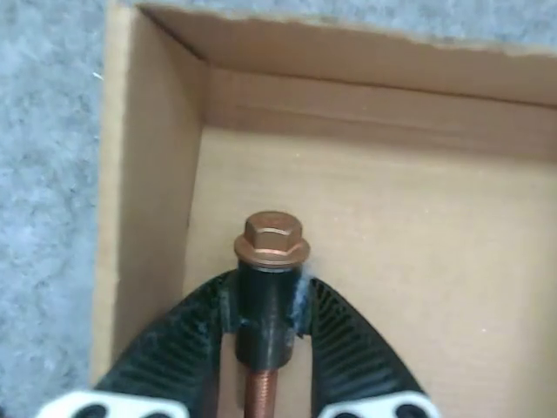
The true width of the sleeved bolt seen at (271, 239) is 20 millimetres.
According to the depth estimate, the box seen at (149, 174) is 89 millimetres from the camera.
